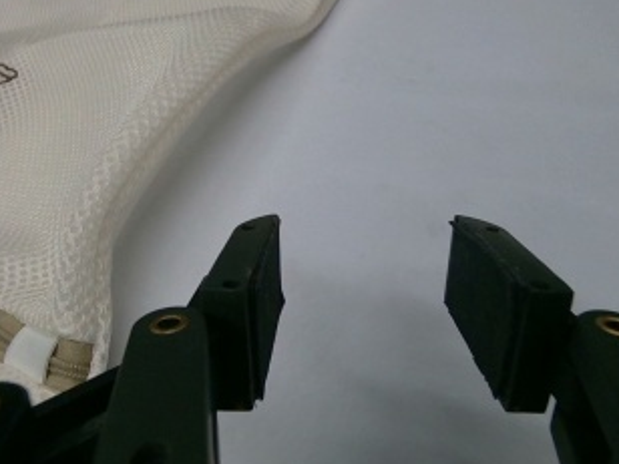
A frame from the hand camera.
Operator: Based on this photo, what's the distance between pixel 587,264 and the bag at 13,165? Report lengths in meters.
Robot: around 0.281 meters
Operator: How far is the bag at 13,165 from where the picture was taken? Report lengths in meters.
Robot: around 0.244 meters
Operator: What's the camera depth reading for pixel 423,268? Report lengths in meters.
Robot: around 0.162 meters
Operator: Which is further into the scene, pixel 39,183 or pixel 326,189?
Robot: pixel 39,183
